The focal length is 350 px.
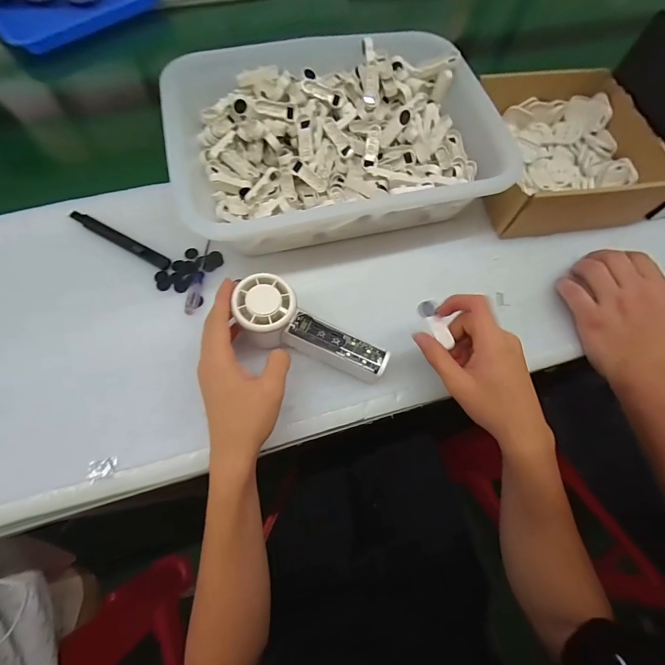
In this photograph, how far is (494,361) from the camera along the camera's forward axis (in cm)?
28.0

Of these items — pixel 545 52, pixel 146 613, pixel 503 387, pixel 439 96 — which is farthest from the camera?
pixel 545 52

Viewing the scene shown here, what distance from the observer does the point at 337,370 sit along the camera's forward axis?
345mm

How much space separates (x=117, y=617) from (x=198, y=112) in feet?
2.261

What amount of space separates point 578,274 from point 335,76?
374 millimetres

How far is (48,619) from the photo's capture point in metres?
0.465

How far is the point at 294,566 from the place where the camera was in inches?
15.63

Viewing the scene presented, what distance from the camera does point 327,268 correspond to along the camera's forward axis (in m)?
0.419

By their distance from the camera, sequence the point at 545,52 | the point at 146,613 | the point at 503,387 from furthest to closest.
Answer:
1. the point at 545,52
2. the point at 146,613
3. the point at 503,387

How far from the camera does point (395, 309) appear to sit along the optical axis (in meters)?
0.395

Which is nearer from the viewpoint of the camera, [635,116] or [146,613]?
[635,116]

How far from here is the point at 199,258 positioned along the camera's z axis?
39.6cm

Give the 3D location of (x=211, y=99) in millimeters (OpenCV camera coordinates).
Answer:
(-144, -277, 418)

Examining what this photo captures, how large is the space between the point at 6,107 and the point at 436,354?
8.202 ft

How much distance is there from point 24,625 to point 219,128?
644 millimetres

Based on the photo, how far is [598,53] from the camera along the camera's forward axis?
2.783ft

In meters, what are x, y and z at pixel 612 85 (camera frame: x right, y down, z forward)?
(0.355, -0.312, 0.444)

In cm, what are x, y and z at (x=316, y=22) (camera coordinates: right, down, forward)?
(-3.2, -60.5, 68.6)

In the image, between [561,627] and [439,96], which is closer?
[561,627]

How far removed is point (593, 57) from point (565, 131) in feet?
2.085

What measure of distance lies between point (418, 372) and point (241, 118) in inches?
14.22

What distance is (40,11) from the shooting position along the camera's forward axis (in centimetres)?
55.1

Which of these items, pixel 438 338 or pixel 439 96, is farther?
pixel 439 96
